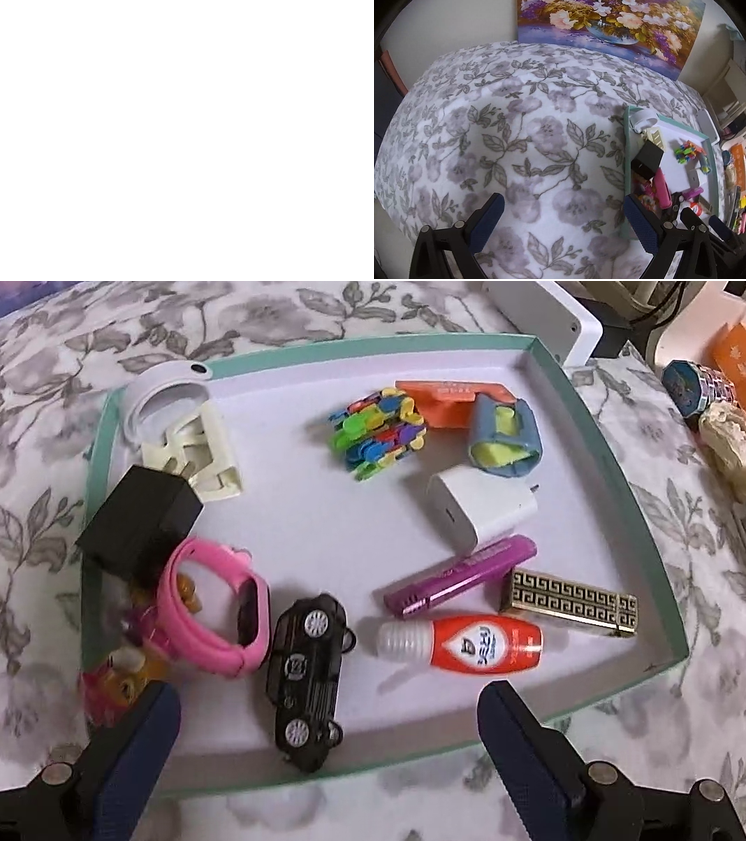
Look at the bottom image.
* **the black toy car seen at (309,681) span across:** 1.2 inches
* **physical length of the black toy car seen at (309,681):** 2.7 inches
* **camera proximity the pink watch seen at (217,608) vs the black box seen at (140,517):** the black box
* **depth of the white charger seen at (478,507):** 7.6 inches
